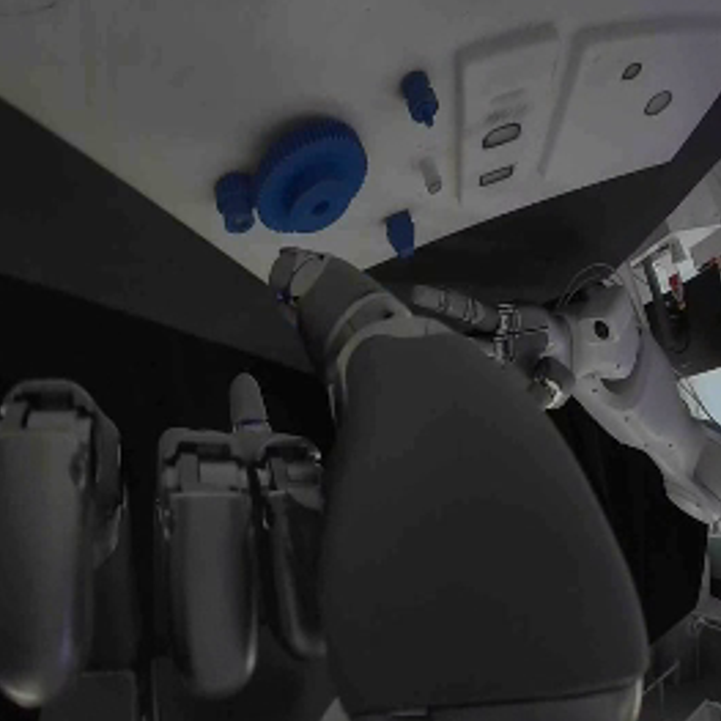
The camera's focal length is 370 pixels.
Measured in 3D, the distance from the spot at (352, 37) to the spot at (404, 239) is 0.136 m.
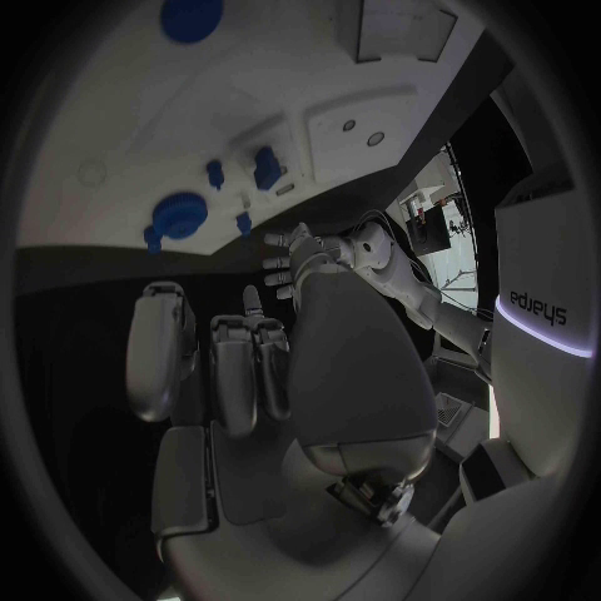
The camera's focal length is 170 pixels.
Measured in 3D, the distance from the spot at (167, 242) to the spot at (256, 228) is 0.163 m.
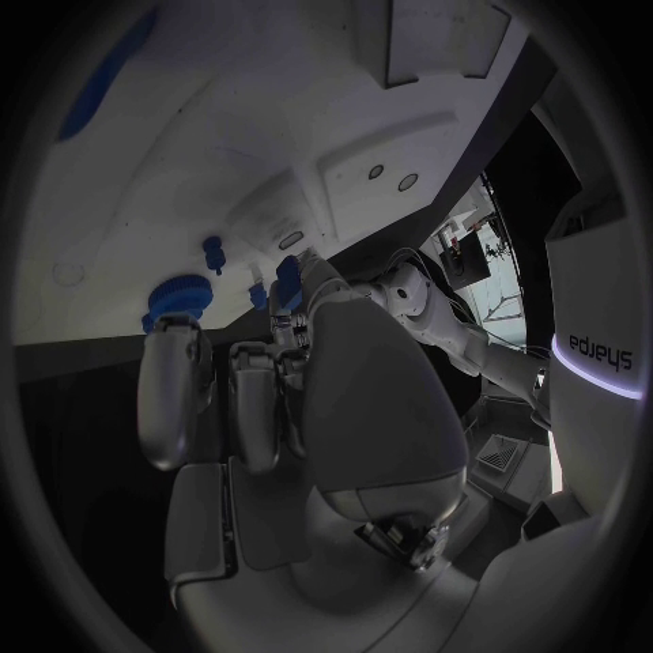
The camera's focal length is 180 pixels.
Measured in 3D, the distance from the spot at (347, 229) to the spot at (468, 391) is 1.625 m.
